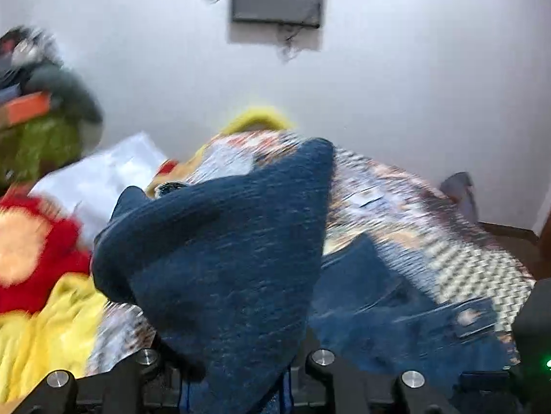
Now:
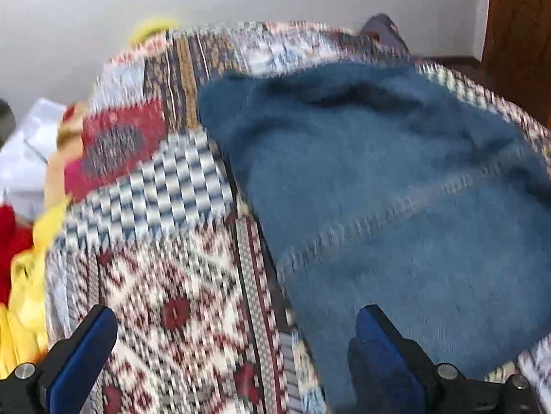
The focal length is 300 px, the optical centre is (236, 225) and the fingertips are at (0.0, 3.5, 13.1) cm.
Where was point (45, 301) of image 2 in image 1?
[95, 342]
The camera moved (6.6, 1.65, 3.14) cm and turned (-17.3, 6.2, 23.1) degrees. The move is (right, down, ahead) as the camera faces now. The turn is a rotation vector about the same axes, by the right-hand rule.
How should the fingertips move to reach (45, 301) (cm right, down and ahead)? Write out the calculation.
Match in image 1: (95, 342)
Lens distortion: too large to triangulate
Estimated depth ~ 26.0 cm
Right of the camera ~ -20.0 cm
Down from the camera ~ 7.9 cm
Offset = (right, down, depth) - fingertips = (-20.0, 7.9, 26.0) - (0.0, 3.5, 13.1) = (-20.0, 4.4, 12.9) cm
Between the fingers? no
